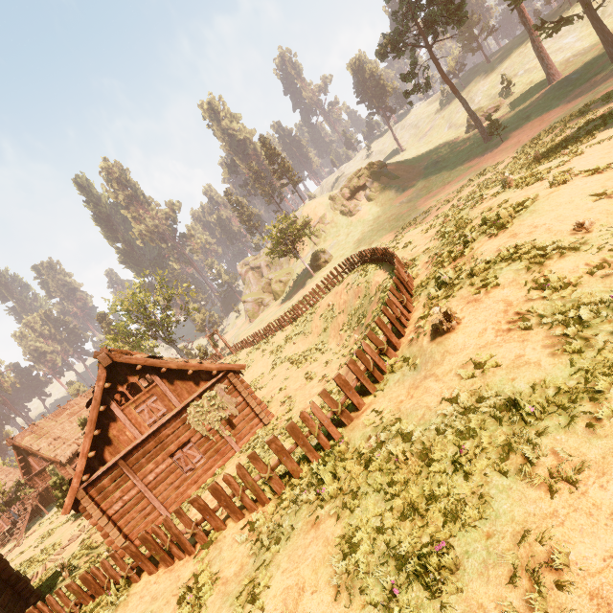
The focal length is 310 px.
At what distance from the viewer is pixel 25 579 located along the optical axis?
1250cm

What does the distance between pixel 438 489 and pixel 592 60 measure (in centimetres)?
5580

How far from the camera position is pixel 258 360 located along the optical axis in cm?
3036

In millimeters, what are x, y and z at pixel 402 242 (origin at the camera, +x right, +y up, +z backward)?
(6124, 4052, -19500)

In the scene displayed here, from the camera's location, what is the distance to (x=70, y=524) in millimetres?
22984

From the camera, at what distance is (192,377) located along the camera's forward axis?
51.5 ft

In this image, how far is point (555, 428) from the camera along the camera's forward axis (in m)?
4.71

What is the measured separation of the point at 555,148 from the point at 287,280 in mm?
43233

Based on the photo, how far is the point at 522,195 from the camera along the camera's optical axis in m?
11.8

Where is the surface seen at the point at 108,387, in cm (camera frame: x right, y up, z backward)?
(-890, -364, -1380)

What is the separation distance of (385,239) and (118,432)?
32.9m

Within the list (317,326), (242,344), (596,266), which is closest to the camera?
(596,266)

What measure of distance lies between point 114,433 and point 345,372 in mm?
11097

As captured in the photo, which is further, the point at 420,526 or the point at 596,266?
the point at 596,266

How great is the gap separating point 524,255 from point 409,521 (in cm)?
734

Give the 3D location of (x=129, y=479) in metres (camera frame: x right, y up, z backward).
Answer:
(-7.93, -7.76, -13.75)

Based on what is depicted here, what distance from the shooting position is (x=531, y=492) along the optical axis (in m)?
4.22

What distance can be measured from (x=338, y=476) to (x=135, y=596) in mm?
6503

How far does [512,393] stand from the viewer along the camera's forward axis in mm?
5594

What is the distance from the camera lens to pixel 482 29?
69438 millimetres

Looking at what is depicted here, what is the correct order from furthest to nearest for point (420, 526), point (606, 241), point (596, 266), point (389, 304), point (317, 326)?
1. point (317, 326)
2. point (389, 304)
3. point (606, 241)
4. point (596, 266)
5. point (420, 526)

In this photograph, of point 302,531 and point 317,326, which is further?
point 317,326

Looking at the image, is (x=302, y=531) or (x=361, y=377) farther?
(x=361, y=377)
